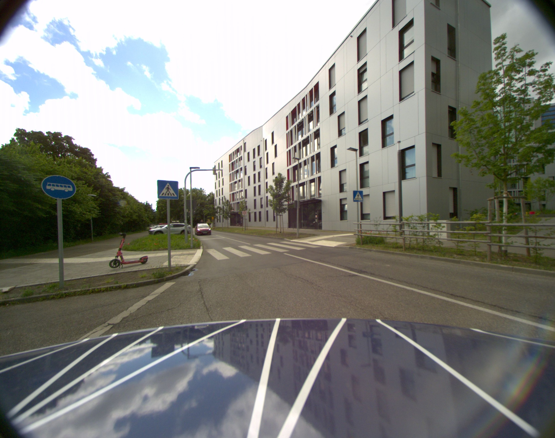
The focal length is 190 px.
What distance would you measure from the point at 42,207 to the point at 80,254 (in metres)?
3.28

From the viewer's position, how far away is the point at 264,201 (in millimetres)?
39952

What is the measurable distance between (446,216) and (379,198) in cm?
435

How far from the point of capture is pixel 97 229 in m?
23.6

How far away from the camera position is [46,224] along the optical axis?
12.6 metres

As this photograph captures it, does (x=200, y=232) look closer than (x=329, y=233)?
No

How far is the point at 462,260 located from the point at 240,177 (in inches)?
1872

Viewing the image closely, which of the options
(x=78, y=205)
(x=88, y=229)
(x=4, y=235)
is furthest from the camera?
(x=88, y=229)

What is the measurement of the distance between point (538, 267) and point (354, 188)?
525 inches

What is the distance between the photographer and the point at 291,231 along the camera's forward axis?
2292 cm

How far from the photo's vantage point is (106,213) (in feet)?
67.0

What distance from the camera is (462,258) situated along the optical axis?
647 centimetres

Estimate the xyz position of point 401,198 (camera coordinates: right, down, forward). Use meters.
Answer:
(8.69, -1.61, 13.78)

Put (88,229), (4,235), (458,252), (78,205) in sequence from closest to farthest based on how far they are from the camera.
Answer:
(458,252), (4,235), (78,205), (88,229)

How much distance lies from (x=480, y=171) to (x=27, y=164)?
19597 mm

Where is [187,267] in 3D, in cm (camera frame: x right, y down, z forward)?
(-350, 176, 746)

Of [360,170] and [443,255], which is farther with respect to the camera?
[360,170]

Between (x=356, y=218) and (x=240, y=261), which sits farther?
(x=356, y=218)

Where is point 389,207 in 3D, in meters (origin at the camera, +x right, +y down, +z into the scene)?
(8.52, -1.04, 15.00)

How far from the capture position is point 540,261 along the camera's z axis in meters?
5.76

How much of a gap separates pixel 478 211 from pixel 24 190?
84.4 feet

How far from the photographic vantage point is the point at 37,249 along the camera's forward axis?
38.6 ft

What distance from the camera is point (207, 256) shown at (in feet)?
31.9
